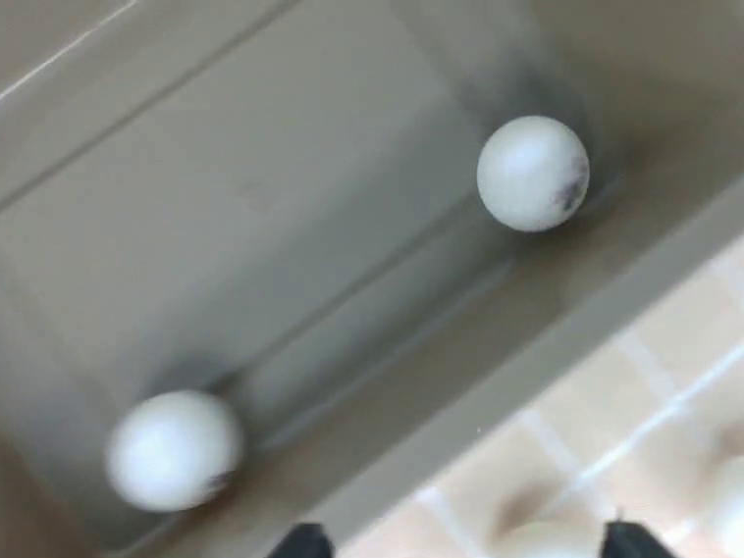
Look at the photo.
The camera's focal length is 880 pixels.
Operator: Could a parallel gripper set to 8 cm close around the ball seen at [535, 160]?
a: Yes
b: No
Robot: a
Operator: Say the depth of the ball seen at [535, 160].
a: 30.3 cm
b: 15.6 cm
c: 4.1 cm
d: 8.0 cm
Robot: a
